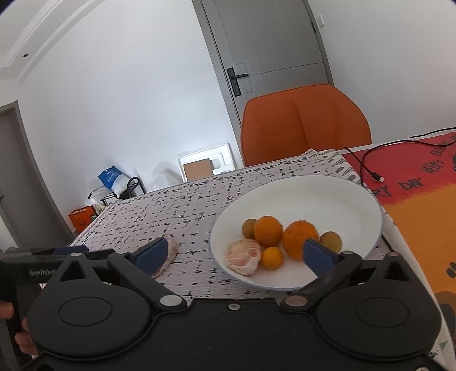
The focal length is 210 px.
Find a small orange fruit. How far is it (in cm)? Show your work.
Position in the image: (268, 231)
Endpoints: (257, 220), (279, 242)
Span in pixels = sqrt((279 - 257)^2 + (242 - 220)^2) = 31 px
Actual span: about 3.8 cm
Distance from the camera = focal length * actual span / span in pixels = 210 * 3.8 / 31 = 25.7 cm
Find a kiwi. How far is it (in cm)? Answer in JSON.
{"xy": [330, 240], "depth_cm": 20.2}
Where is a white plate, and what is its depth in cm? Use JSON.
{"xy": [335, 204], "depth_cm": 27.1}
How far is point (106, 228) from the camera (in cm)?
45.8
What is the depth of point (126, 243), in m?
0.357
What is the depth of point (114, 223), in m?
0.474
